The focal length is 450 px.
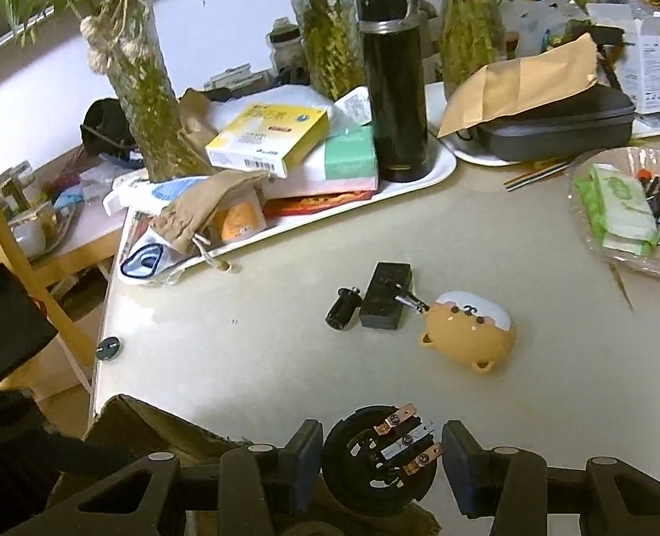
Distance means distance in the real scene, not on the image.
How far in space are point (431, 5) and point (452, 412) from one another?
0.928 metres

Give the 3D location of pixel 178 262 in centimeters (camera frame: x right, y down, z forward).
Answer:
(-16.7, -0.9, 47.8)

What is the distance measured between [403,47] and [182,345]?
37.4cm

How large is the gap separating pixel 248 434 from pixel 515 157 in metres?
0.416

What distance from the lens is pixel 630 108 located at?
0.438 metres

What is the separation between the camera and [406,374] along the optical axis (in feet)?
1.114

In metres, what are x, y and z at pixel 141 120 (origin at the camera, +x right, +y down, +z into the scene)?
(-0.261, -0.206, 0.560)

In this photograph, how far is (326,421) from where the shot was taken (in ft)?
1.065

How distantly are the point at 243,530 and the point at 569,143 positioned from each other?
0.532m

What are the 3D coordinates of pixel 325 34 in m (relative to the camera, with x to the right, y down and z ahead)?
(-0.014, -0.308, 0.538)

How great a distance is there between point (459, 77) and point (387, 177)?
25.8 cm

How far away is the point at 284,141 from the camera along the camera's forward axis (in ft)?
1.570

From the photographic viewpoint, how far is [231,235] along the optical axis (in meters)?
0.480

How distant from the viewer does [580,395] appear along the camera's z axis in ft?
0.946

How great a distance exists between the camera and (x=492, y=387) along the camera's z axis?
313 mm

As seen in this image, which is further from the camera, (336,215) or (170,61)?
(170,61)

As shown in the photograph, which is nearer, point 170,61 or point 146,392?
point 146,392

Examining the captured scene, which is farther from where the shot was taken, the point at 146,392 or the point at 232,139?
the point at 232,139

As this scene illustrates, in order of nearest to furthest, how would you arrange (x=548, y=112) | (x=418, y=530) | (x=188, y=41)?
(x=418, y=530), (x=548, y=112), (x=188, y=41)

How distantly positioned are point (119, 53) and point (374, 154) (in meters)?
0.292

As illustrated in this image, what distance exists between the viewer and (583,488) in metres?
0.074

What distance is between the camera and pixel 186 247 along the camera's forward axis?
1.500 ft

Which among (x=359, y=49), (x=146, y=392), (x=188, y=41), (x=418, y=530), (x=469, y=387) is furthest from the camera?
(x=188, y=41)
